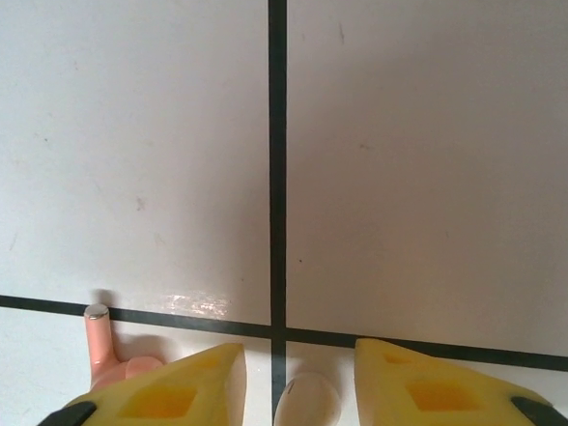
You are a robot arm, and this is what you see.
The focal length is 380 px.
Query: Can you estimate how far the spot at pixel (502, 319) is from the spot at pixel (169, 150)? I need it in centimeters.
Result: 8.7 cm
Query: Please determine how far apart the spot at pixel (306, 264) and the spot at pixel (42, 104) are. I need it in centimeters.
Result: 7.6 cm
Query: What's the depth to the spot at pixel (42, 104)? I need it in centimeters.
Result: 9.5 cm
